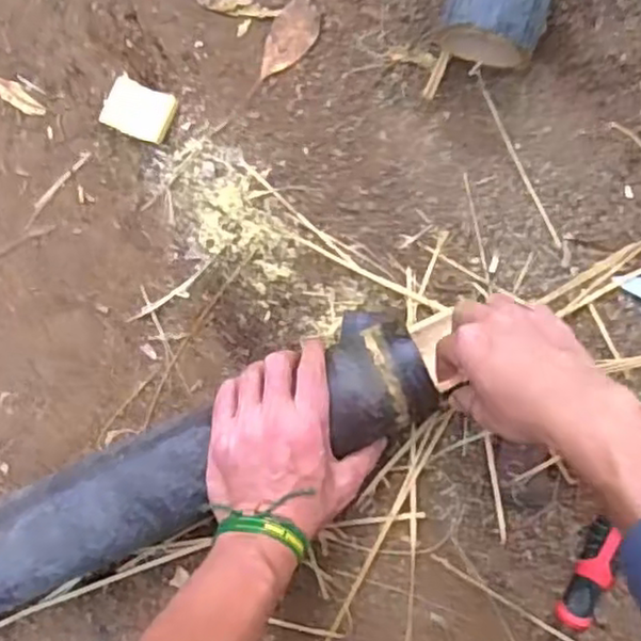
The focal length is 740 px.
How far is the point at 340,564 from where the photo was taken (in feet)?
1.993

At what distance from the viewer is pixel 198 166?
65.7 centimetres

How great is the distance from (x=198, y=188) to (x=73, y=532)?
11.88 inches

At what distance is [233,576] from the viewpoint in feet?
1.477

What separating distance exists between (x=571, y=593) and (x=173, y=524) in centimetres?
30.8

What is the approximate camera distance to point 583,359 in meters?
0.448

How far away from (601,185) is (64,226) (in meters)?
0.464

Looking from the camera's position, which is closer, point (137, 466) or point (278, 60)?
point (137, 466)

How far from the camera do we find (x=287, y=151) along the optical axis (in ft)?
2.134

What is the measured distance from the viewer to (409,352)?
545mm

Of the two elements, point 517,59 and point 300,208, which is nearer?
point 517,59

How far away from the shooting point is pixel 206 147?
2.162 ft

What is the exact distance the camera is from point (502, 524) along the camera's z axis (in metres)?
0.585

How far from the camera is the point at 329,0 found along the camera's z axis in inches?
26.21

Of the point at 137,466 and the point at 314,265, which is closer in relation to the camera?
the point at 137,466

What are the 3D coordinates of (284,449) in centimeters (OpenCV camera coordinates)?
(-2.5, 8.9, 51.5)

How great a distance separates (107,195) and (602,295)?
43.5 centimetres

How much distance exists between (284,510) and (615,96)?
1.427 feet

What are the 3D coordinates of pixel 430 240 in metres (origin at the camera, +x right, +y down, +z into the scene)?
(0.093, -0.068, 0.627)

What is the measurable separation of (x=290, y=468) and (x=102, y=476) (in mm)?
152

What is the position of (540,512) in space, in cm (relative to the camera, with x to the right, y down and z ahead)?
(17.3, 15.1, 59.0)
